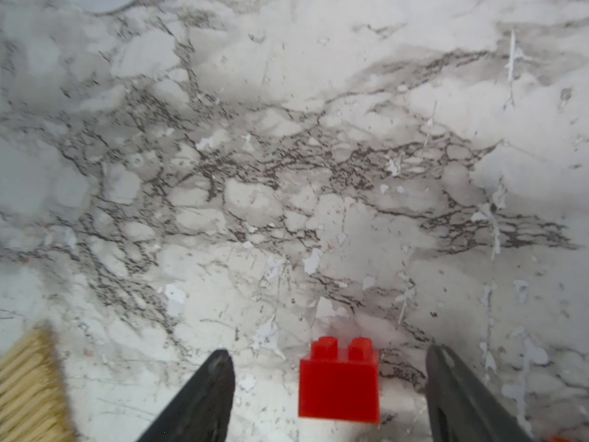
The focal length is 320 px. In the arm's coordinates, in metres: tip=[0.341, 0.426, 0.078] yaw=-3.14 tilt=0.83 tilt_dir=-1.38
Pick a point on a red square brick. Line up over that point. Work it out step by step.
Red square brick: pixel (340, 382)
Going straight down, the gripper lands at: (342, 354)
Error right in the image ~ 0.000 m
Error up in the image ~ -0.009 m
Image right, in the arm's axes = (cos(yaw), sin(yaw)) = (cos(-3.14), sin(-3.14)) = (-1.000, -0.002)
Image up, in the arm's axes = (-sin(yaw), cos(yaw)) = (0.002, -1.000)
Move = error right * image right + error up * image up = 0.000 * (-1.000, -0.002) + (-0.009) * (0.002, -1.000) = (0.000, 0.009) m
New position = tip + move = (0.341, 0.426) + (0.000, 0.009) = (0.341, 0.435) m
Length of the move = sqrt(0.000**2 + 0.009**2) = 0.009 m
Lined up to begin with (within 0.02 m)? 0.009 < 0.02, so yes
